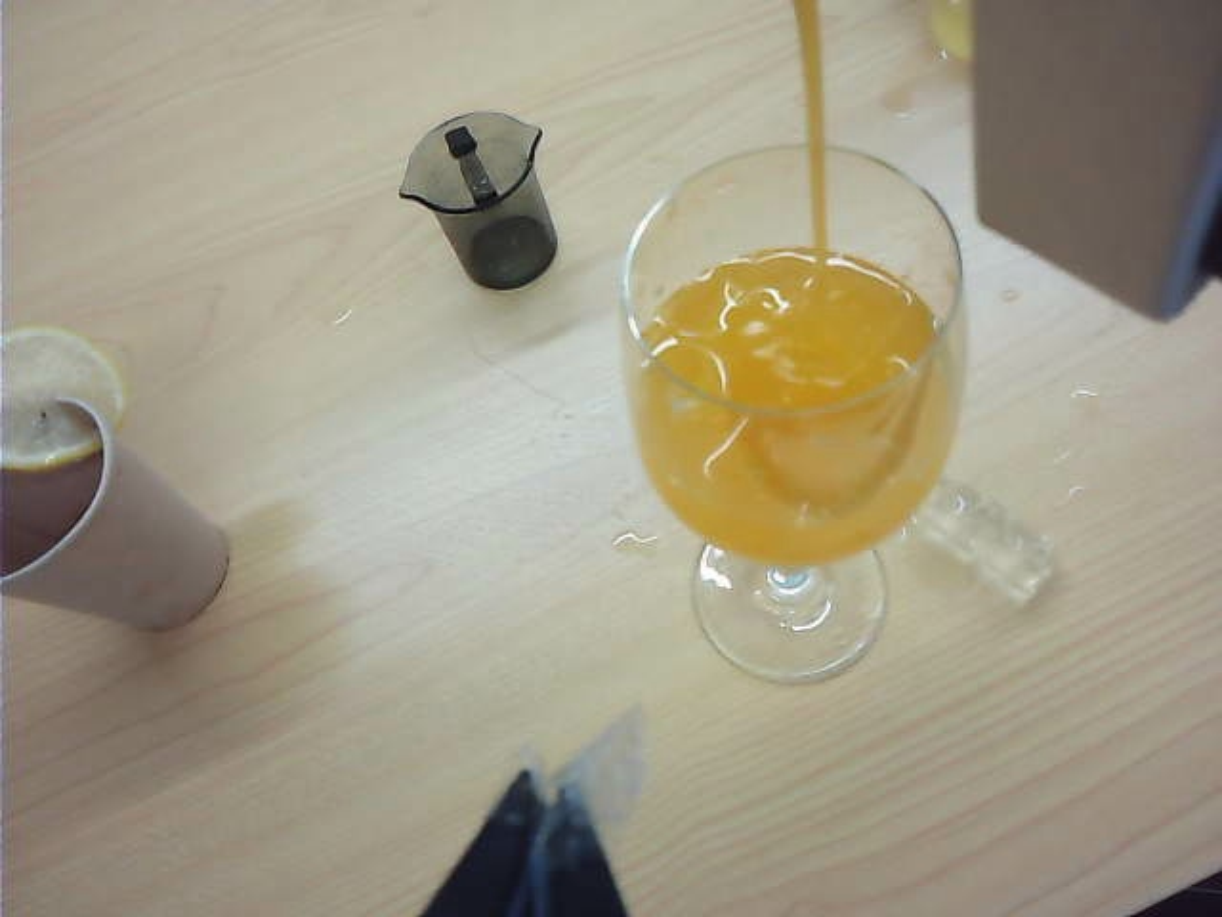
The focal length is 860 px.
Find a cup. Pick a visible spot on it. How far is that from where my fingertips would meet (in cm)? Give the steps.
Where the fingertips would meet: at (542, 808), depth: about 9.5 cm
Cup: at (104, 539), depth: about 31.3 cm
Ahead = object depth - fingertip depth = 31.3 - 9.5 = 21.8 cm
Right of the fingertips: about -17.8 cm
Down from the fingertips: about -1.0 cm
Total distance = sqrt(ahead^2 + right^2 + down^2) = sqrt(21.8^2 + (-17.8)^2 + (-1.0)^2) = 28.2 cm
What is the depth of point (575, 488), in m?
0.381
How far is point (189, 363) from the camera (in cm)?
44.8
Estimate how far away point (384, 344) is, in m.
0.433
